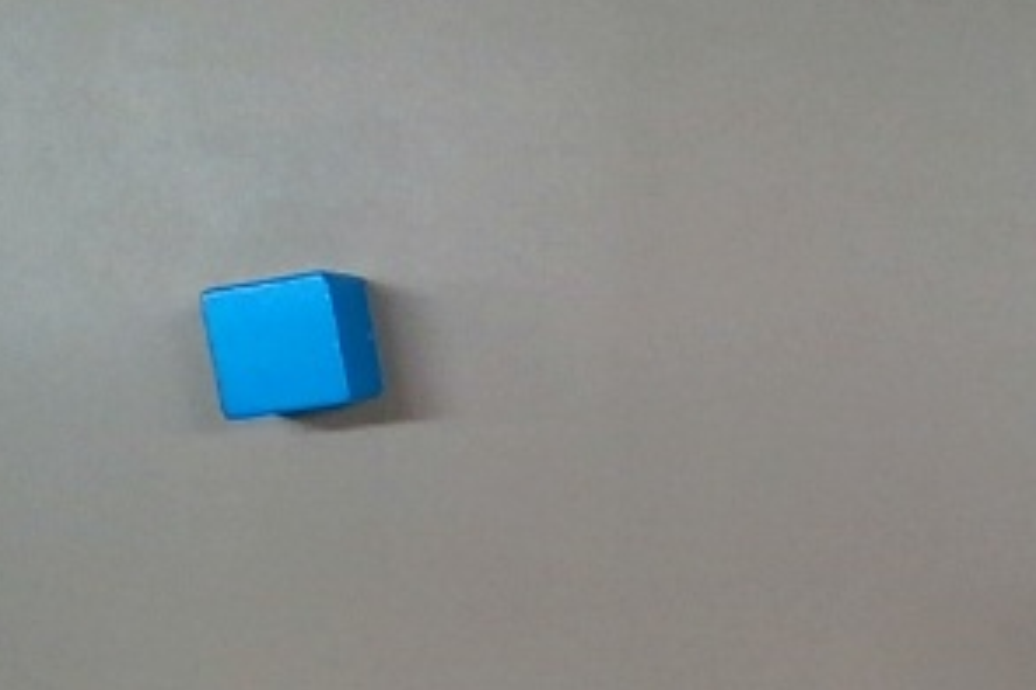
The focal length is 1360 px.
Q1. How wide does the blue block at (x=292, y=341) measure? I need it in m.
A1. 0.061m.

Q2. Quick one: depth of the blue block at (x=292, y=341)? I need it in m.
A2. 0.499m.

